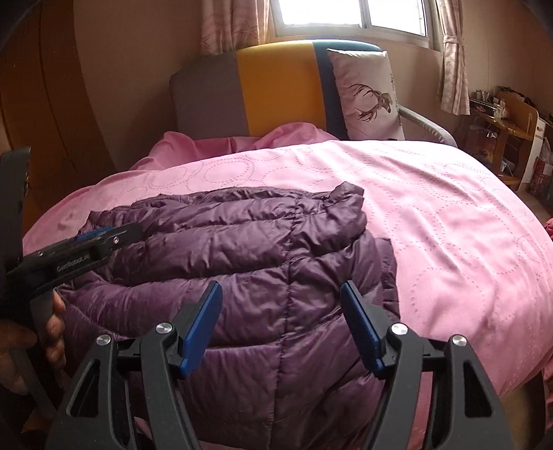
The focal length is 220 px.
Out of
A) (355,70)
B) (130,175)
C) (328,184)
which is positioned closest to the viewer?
(328,184)

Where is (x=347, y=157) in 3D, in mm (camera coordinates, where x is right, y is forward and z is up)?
(152, 443, 144)

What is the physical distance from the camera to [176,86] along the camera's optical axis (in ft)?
2.951

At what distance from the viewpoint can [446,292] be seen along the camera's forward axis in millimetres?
179

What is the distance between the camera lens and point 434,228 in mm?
263

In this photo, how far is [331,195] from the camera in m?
0.236

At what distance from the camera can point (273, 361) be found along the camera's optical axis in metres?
0.117

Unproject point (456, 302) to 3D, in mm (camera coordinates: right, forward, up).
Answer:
(192, 166, -81)

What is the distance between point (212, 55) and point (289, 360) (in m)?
1.361

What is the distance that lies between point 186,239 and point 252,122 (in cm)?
94.7

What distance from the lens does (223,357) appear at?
123mm

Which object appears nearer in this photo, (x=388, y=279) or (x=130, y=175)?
(x=388, y=279)

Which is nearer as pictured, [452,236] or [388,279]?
[388,279]

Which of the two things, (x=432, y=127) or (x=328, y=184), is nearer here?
(x=328, y=184)

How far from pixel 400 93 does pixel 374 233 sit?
1407 millimetres

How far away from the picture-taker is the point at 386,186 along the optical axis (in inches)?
14.02

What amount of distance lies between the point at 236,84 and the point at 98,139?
3.761 feet

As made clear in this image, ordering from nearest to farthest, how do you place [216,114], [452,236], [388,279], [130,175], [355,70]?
[388,279] < [452,236] < [130,175] < [355,70] < [216,114]

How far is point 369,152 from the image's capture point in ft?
1.423

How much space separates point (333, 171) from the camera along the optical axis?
40.6cm

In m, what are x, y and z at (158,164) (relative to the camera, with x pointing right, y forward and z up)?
(-0.477, 0.783, 0.248)

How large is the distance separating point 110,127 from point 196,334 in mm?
1742

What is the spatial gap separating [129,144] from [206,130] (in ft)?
2.448
